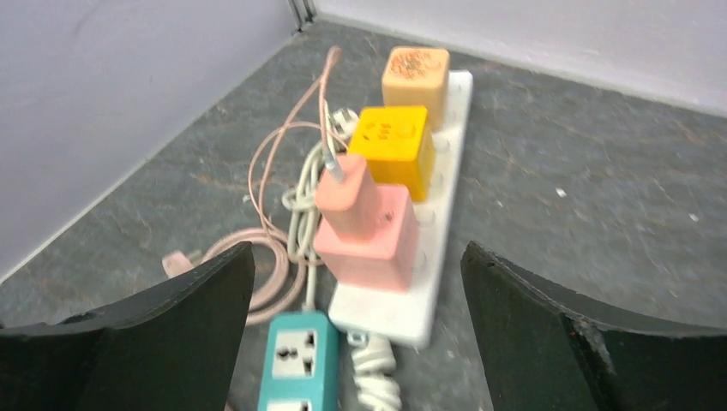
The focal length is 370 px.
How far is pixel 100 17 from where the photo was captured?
18.21 inches

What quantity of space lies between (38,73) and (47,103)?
36 millimetres

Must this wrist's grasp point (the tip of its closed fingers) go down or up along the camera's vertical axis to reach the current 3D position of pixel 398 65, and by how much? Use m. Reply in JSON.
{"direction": "up", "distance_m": 0.148}

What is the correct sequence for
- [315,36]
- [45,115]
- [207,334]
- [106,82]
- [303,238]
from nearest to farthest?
[207,334], [303,238], [45,115], [106,82], [315,36]

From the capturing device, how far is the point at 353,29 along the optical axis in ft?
1.885

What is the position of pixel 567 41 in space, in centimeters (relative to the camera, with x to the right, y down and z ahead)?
(23.2, -18.7, 41.5)

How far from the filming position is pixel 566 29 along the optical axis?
1.333 feet

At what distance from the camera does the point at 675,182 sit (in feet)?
1.043

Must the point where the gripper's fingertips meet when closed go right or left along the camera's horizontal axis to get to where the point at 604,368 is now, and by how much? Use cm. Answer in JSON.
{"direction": "right", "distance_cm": 4.2}

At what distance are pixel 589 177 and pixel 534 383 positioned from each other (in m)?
0.311

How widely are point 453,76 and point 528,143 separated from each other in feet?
0.370

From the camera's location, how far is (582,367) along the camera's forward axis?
0.068 m

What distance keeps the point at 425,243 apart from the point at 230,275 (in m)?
0.207

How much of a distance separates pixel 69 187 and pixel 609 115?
0.681 m

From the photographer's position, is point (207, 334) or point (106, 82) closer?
point (207, 334)

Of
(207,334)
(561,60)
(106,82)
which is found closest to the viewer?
(207,334)

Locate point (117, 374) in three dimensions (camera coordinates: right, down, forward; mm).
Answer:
(-44, 30, 66)

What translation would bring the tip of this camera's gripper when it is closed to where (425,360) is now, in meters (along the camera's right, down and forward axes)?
(0.051, 0.101, 0.134)

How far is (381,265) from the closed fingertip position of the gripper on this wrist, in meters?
0.108

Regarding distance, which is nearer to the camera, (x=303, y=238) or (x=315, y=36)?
(x=303, y=238)

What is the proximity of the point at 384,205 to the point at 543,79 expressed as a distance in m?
0.292

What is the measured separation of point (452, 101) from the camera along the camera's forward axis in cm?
39.2

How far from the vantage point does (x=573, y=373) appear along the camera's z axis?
2.78 inches

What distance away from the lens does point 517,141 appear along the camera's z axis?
1.248ft

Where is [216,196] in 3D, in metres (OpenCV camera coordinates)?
(-0.170, -0.012, 0.434)

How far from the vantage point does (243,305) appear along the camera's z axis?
0.133 m
